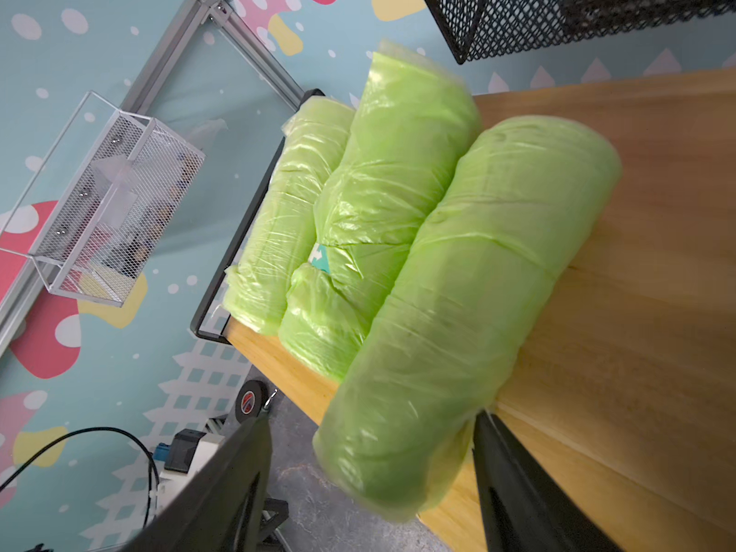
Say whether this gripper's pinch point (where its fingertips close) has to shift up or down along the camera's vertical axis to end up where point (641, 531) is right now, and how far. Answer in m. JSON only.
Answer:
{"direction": "down", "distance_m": 0.021}

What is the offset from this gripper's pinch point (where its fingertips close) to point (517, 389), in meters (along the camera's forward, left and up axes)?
(0.024, -0.057, 0.007)

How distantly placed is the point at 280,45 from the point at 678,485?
0.734 m

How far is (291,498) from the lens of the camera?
56.2 cm

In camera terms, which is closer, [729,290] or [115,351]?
[729,290]

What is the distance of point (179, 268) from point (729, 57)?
83.6 cm

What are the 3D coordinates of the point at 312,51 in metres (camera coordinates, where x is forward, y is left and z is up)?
(0.567, 0.104, 0.393)

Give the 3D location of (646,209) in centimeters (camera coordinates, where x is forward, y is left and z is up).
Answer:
(11.6, -10.5, 2.4)

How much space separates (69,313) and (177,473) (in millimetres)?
402

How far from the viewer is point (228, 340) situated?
244mm

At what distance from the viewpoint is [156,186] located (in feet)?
1.461

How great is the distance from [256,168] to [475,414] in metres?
0.715

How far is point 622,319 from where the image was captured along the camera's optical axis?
0.360 ft

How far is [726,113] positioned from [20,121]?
71.7 centimetres

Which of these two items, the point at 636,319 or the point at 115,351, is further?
the point at 115,351

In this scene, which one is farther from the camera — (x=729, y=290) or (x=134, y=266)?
(x=134, y=266)

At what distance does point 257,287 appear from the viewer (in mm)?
174

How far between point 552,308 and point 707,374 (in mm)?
44

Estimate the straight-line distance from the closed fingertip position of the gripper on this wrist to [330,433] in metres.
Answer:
0.013

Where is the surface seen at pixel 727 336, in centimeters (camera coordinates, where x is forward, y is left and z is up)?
(9.4, -10.9, -1.7)

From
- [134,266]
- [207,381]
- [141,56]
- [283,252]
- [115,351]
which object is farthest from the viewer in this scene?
[207,381]

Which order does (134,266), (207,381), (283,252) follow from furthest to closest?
(207,381)
(134,266)
(283,252)

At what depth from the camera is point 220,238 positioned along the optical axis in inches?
26.54

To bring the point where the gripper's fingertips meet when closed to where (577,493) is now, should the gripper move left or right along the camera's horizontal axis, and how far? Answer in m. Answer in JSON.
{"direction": "right", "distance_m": 0.068}

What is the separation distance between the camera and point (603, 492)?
99mm

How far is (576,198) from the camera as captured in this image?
0.324ft

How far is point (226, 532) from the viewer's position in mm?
69
